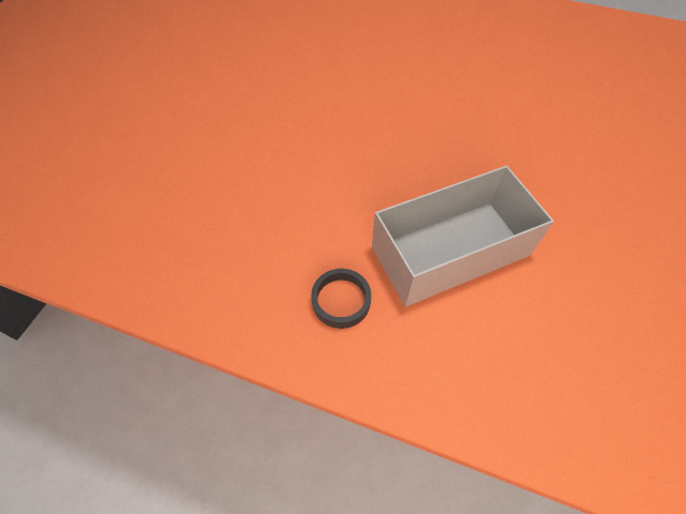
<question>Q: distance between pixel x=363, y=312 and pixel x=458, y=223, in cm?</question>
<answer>25</answer>
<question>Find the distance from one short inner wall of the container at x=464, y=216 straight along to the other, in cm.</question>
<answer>23</answer>
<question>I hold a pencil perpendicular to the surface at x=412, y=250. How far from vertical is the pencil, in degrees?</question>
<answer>0</answer>
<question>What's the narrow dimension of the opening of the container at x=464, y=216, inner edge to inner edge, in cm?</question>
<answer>12</answer>
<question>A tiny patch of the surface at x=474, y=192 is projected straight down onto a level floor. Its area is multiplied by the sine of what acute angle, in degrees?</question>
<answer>0</answer>
